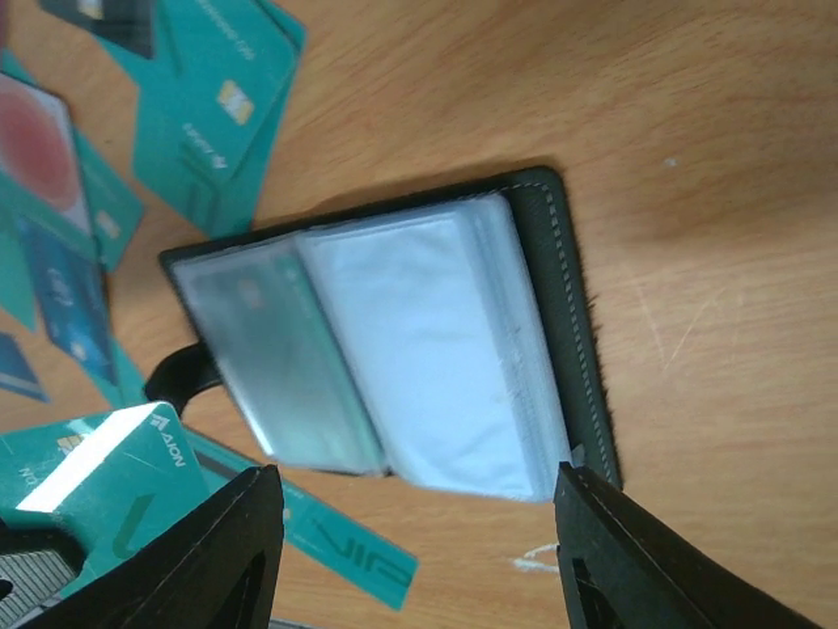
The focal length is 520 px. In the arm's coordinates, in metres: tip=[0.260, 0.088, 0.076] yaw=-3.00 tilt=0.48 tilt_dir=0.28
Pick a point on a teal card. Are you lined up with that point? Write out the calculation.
Teal card: pixel (356, 553)
Going straight down, the gripper lands at: (513, 348)
Gap right in the picture ≈ -0.070 m
Gap up in the picture ≈ -0.150 m
Picture right, in the arm's axes = (cos(yaw), sin(yaw)) = (cos(-3.00), sin(-3.00)) = (-0.990, -0.141)
Picture up, in the arm's axes = (-sin(yaw), cos(yaw)) = (0.141, -0.990)
Move = gap right × picture right + gap up × picture up = -0.070 × (-0.990, -0.141) + (-0.150) × (0.141, -0.990) = (0.048, 0.158) m
Target = tip + move = (0.260, 0.088) + (0.048, 0.158) = (0.308, 0.246) m
Length of the move = √(0.048² + 0.158²) = 0.165 m
Lined up (within 0.02 m)? 0.165 ≥ 0.02, so no
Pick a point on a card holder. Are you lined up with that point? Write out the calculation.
Card holder: pixel (533, 190)
Going straight down, the gripper lands at: (513, 348)
Gap right in the picture ≈ -0.001 m
Gap up in the picture ≈ 0.041 m
Picture right, in the arm's axes = (cos(yaw), sin(yaw)) = (cos(-3.00), sin(-3.00)) = (-0.990, -0.141)
Picture up, in the arm's axes = (-sin(yaw), cos(yaw)) = (0.141, -0.990)
Move = gap right × picture right + gap up × picture up = -0.001 × (-0.990, -0.141) + 0.041 × (0.141, -0.990) = (0.007, -0.040) m
Target = tip + move = (0.260, 0.088) + (0.007, -0.040) = (0.267, 0.048) m
Length of the move = √(0.007² + (-0.040)²) = 0.041 m
Lined up (within 0.02 m)? 0.041 ≥ 0.02, so no
